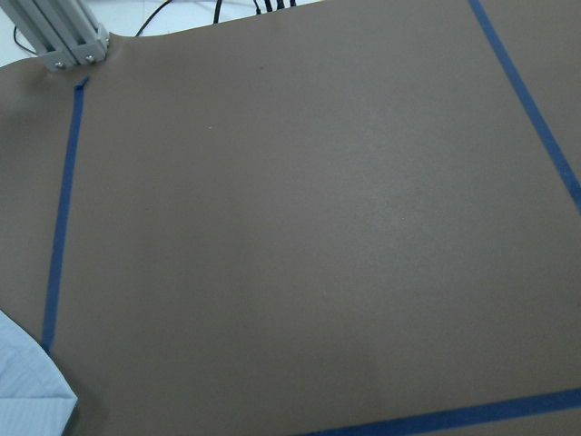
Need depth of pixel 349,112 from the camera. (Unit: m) 0.367 m
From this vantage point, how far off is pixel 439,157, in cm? 33.2 cm
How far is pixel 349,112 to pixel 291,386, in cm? 22.8 cm
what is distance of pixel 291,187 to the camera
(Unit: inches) 13.3 in
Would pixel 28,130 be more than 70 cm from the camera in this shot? nope
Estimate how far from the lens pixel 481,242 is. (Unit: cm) 29.5 cm
